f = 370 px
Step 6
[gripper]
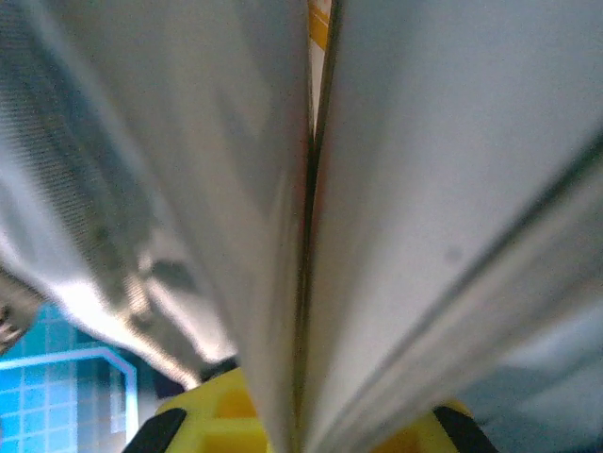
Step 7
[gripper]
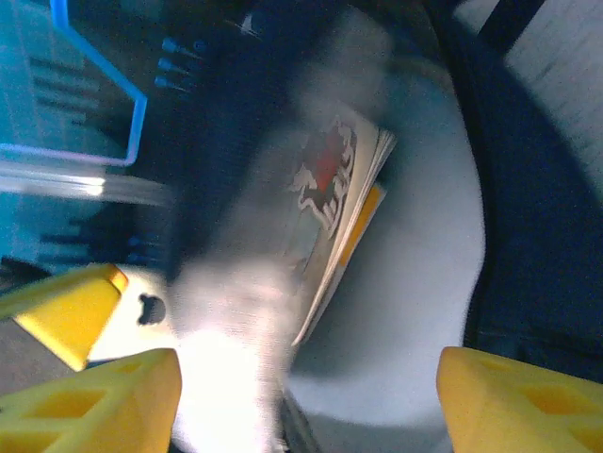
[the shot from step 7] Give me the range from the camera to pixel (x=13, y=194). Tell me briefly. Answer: 28.5 in from the camera.
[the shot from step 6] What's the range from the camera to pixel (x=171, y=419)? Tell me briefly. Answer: Approximately 2.4 in.
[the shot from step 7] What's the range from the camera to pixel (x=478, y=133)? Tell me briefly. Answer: The depth is 8.3 in.
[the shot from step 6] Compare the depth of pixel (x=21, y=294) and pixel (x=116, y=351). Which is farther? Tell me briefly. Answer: Pixel (x=116, y=351) is further away.
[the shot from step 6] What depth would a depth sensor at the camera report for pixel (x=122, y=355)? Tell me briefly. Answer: I'd estimate 26.9 in.
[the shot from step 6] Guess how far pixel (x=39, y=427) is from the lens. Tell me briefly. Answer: 24.1 in.
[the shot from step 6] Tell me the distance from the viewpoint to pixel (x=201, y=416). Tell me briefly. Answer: It's 2.4 in away.
